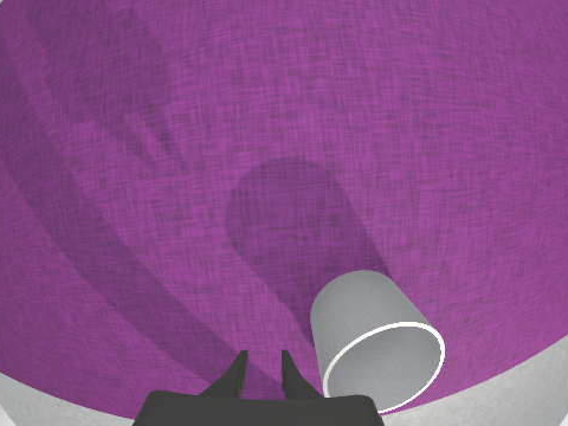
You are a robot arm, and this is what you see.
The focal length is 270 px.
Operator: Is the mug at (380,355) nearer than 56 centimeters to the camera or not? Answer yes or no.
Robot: Yes
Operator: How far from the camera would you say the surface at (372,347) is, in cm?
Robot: 24.3 centimeters
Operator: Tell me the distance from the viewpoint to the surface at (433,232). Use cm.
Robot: 23.1 centimeters
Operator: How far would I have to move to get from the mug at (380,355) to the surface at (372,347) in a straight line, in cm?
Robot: 1.7 centimeters
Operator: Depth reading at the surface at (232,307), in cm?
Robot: 24.1 centimeters
